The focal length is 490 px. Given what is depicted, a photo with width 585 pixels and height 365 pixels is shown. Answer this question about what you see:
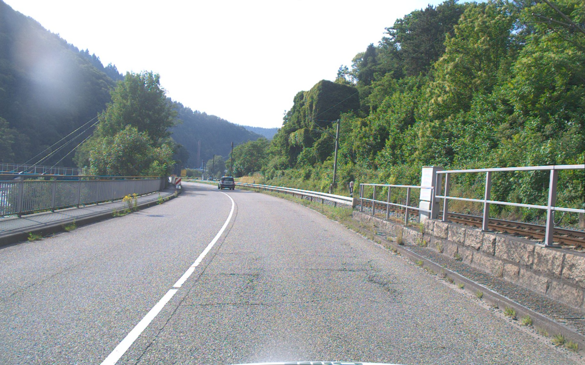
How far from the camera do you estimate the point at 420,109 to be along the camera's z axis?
43177 mm

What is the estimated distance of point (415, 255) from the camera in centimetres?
988

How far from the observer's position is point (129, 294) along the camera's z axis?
21.4ft

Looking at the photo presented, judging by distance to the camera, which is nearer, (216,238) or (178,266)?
(178,266)

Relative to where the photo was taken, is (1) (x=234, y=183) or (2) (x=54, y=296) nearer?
(2) (x=54, y=296)

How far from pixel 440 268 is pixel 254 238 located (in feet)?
19.9

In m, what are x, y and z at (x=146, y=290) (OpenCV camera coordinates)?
(-2.09, 1.46, 6.82)

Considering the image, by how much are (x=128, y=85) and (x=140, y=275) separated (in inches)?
2529

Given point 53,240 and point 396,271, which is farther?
point 53,240

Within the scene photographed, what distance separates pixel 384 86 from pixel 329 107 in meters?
16.4

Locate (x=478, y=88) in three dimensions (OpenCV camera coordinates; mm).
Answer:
(14452, -6969, 39219)

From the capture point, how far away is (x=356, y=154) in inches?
2156

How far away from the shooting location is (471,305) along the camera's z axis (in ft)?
20.1

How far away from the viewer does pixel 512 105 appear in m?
30.2

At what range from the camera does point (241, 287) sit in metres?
7.01

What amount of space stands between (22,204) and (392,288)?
1199 cm

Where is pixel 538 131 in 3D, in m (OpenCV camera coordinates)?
(12.56, -2.37, 25.61)

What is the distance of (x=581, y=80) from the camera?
25.9 metres

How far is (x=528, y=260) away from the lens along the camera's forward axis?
692cm

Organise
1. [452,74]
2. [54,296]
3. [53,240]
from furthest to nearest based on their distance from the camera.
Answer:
[452,74] > [53,240] > [54,296]

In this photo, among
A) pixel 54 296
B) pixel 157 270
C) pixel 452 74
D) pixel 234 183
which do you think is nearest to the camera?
pixel 54 296

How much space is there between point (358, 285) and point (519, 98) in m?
22.4

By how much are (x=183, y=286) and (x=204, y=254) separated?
3.03 metres
